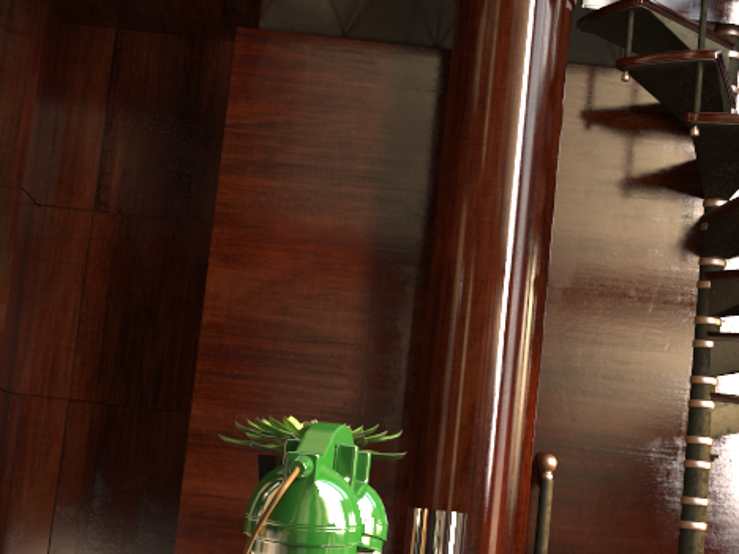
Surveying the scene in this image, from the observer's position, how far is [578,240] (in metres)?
3.96

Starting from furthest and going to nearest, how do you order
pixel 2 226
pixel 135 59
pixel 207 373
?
pixel 135 59
pixel 2 226
pixel 207 373

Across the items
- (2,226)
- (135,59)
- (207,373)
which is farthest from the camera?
(135,59)

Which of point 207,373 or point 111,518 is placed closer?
point 207,373

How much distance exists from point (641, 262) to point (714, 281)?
0.20m

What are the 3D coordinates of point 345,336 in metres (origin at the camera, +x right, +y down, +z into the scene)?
(-0.07, 0.17, 3.89)

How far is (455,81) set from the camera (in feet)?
12.2

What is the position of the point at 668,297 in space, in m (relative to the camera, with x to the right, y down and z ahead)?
(0.84, 0.06, 3.95)

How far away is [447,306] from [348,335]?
1.38ft

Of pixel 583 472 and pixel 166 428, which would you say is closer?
pixel 583 472

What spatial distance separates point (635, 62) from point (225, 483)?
158 cm

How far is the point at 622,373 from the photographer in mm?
3907

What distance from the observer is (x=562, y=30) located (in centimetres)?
371

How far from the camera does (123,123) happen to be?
4.52 meters

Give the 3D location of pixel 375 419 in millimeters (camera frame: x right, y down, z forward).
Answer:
(15, 392, 3853)

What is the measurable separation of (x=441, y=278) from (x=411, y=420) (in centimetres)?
47

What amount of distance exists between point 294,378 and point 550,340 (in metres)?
0.72

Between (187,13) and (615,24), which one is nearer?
(615,24)

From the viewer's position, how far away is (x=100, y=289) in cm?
443

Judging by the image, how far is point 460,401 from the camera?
3.50 metres

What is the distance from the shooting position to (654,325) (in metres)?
3.93

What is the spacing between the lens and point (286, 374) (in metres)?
3.86

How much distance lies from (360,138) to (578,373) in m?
0.90
